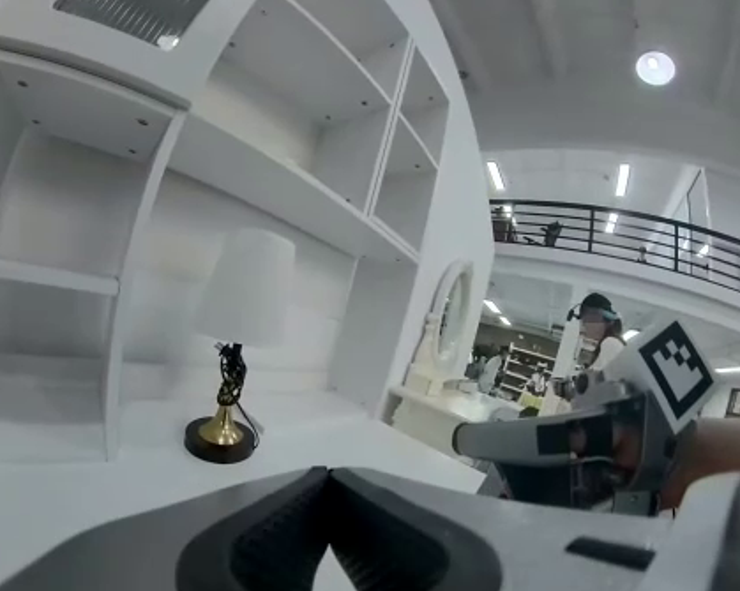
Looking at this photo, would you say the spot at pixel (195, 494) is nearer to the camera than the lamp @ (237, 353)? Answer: Yep.
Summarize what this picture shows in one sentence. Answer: A wide-angle view over a dark gripper shows a white desk unit holding a table lamp, with another device and a person to the right in a large, bright indoor space.
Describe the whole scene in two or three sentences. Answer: A lamp with a white shade and a dark round base stands on a white desk beneath mostly empty white shelves. To the right are a white vanity with an oval mirror, a second gripper-like device bearing a black-and-white square marker, and a person in a dark cap. Behind them is a large indoor space with ceiling lights and an upper level with a black railing.
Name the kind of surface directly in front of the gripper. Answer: A white desk with shelving
